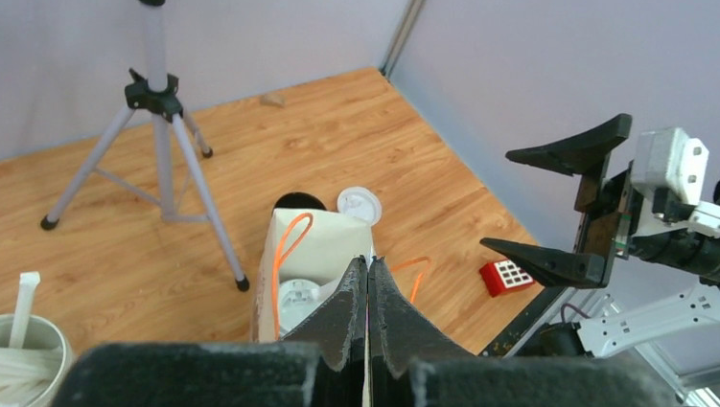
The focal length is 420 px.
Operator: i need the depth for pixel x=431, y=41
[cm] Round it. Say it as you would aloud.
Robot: One hundred three centimetres
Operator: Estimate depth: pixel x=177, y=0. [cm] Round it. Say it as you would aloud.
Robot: Sixty-six centimetres
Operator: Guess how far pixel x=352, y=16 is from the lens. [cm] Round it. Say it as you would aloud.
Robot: Ninety-three centimetres
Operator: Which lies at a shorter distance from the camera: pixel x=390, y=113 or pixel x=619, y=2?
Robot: Pixel x=619, y=2
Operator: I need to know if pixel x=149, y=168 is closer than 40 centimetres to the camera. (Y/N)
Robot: N
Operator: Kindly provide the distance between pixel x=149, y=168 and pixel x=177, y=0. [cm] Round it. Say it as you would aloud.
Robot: Twenty-eight centimetres
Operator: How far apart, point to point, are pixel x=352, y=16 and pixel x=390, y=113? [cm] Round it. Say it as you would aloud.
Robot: Twenty-four centimetres
